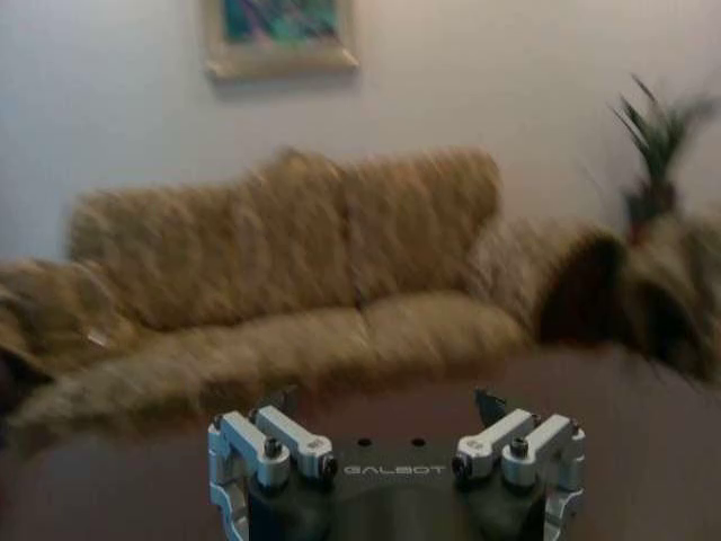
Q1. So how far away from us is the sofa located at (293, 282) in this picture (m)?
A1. 1.7

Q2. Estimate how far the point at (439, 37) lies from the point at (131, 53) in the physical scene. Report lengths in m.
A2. 1.6

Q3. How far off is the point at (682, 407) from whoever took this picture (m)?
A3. 0.5

